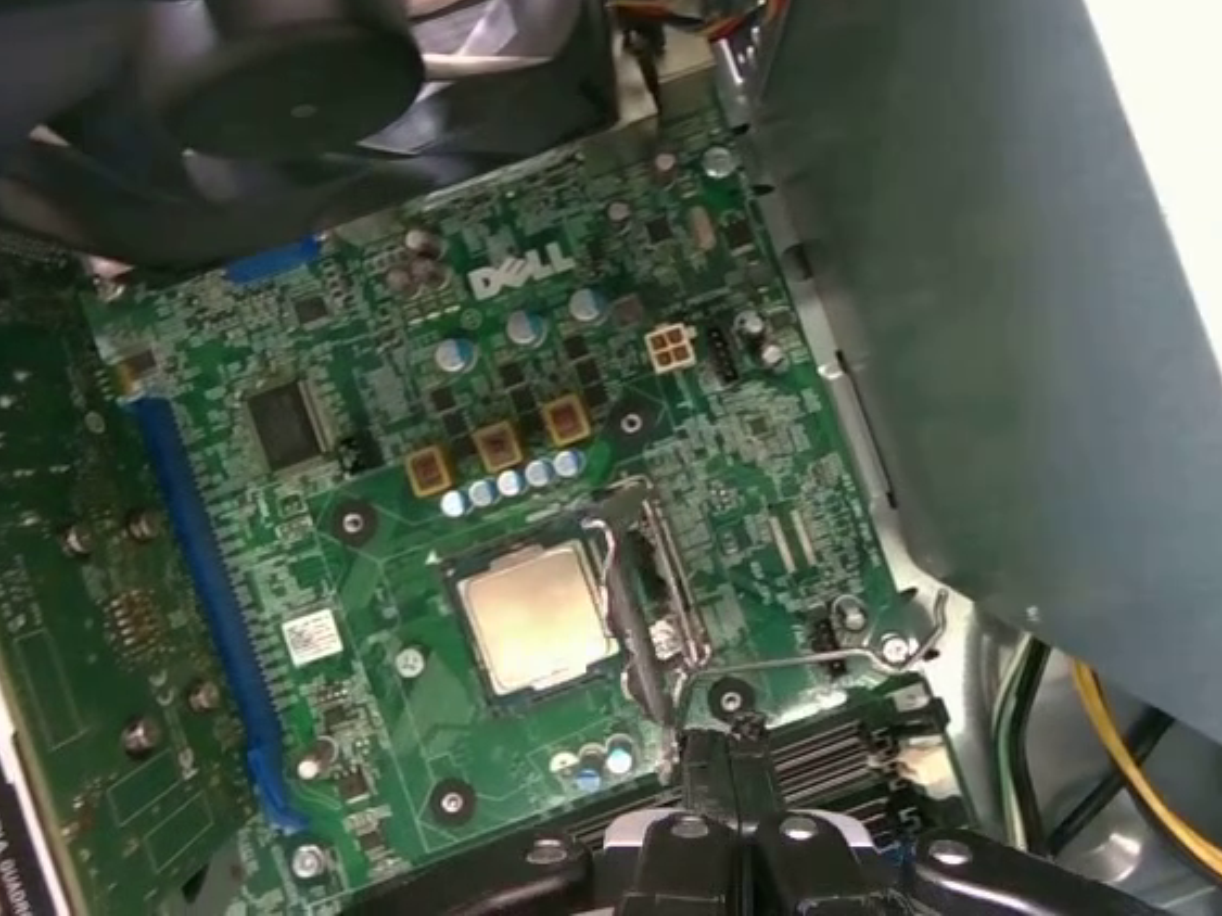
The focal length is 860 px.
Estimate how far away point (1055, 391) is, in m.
0.116
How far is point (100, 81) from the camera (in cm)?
11.2
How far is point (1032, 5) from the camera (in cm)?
8.9
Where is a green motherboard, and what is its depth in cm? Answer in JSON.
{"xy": [526, 383], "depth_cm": 21.9}
